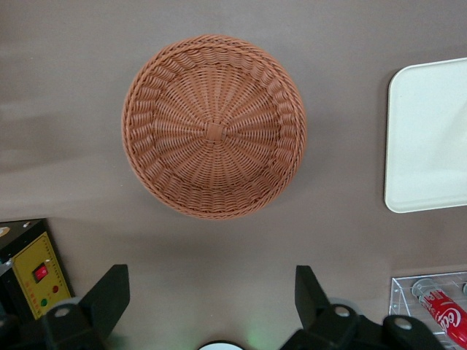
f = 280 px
The basket at (214, 135): still ahead of the fingertips after they advance 0.8 metres in the direction they face? Yes or no? -> No.
Which way should you move, and how far in each direction, so you point directly at the basket at (214, 135) (m)? -> 0.023 metres left / 0.072 metres up.
